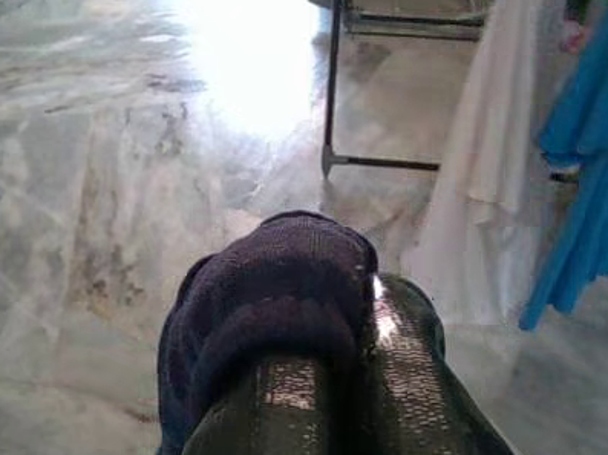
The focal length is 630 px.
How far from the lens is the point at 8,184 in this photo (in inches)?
53.77

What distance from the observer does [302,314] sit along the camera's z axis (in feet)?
0.228

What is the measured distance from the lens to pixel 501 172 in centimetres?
80.8

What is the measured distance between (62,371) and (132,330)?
13.2cm

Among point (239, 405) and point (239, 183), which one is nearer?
point (239, 405)

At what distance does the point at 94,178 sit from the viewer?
138.7cm

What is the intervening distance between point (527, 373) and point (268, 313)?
41.15 inches

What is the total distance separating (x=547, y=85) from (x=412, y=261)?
31.7cm

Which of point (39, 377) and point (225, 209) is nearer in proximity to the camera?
point (39, 377)

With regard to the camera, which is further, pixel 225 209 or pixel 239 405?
pixel 225 209

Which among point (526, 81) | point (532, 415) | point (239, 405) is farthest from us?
point (532, 415)

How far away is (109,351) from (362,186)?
649mm

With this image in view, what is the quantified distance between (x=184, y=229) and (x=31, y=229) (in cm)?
30.9

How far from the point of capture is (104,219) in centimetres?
128.3

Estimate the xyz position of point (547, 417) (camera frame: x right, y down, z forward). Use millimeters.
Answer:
(378, 295, 958)

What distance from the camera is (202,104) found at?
64.34 inches

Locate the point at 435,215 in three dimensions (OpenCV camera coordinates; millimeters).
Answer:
(187, -15, 895)

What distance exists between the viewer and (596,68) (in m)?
0.702

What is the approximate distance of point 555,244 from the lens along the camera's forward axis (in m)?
0.881

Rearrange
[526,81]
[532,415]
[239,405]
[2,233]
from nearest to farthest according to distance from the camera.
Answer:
1. [239,405]
2. [526,81]
3. [532,415]
4. [2,233]

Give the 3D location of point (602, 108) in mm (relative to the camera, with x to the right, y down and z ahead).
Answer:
(325, -129, 700)

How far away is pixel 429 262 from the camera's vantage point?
94.2cm

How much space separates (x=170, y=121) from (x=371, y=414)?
1.566 meters
